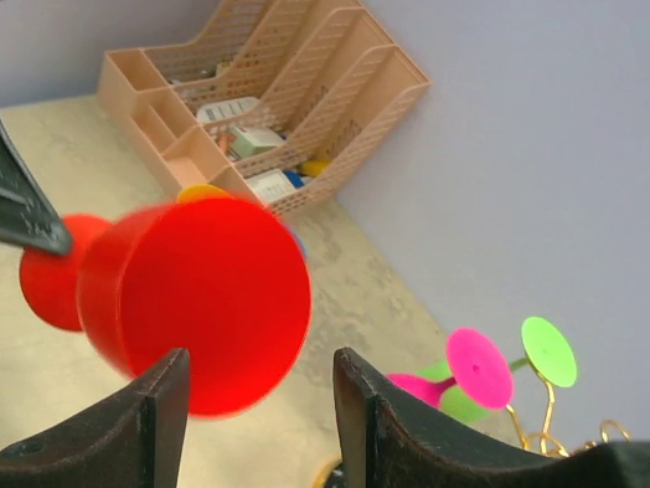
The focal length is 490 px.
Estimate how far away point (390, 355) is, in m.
0.811
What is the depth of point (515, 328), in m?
0.818
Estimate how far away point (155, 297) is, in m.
0.177
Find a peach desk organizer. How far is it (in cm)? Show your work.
Location: (302, 58)
Edges: (143, 158), (397, 45)
Span in pixels = √((397 − 143)² + (158 − 45)²) = 278 px
Actual span ≈ 42.4 cm
Depth = focal length × actual span ÷ span in pixels = 490 × 42.4 ÷ 278 = 74.7 cm
